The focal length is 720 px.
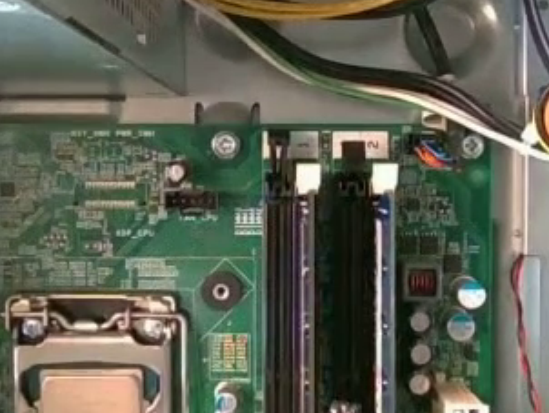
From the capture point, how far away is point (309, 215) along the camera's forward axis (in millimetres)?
190

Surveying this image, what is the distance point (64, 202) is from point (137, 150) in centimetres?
2.7

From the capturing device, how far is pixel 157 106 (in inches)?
8.52

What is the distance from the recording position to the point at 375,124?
0.210m

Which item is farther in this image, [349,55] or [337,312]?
[349,55]

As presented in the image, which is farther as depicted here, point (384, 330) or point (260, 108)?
point (260, 108)

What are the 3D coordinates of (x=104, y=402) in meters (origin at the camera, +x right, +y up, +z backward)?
(-0.049, -0.057, -0.212)

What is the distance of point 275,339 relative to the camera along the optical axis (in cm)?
19.8

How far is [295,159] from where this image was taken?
0.206m

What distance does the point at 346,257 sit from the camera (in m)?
0.201

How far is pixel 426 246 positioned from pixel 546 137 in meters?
0.046

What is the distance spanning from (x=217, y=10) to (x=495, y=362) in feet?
0.439

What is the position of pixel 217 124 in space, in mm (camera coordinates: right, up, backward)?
(-17, 24, -212)

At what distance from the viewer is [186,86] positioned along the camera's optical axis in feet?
0.719

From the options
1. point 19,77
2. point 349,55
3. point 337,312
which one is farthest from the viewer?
point 349,55

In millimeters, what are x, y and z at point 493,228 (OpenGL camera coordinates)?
(67, -7, -222)

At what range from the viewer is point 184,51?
215 millimetres

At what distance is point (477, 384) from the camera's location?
0.212 m

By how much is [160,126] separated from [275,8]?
5.1 cm

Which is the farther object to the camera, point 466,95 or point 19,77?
point 466,95

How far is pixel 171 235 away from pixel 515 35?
0.122m

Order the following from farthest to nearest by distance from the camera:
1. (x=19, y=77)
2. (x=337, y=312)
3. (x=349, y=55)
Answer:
(x=349, y=55)
(x=337, y=312)
(x=19, y=77)

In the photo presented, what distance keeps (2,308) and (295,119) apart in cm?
10.4
